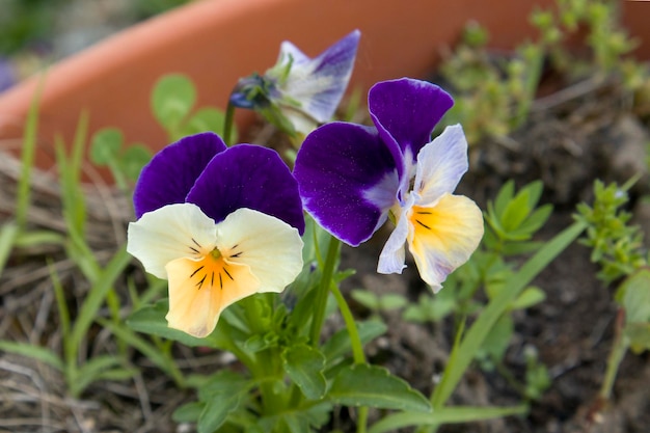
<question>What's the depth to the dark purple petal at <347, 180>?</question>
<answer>about 25.3 cm</answer>
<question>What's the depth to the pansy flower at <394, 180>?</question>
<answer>about 25.6 cm</answer>
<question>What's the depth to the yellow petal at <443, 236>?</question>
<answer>about 25.0 cm</answer>
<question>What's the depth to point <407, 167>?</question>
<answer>about 25.5 cm</answer>
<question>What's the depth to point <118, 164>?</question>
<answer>about 37.8 cm</answer>
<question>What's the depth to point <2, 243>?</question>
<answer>about 37.2 cm</answer>
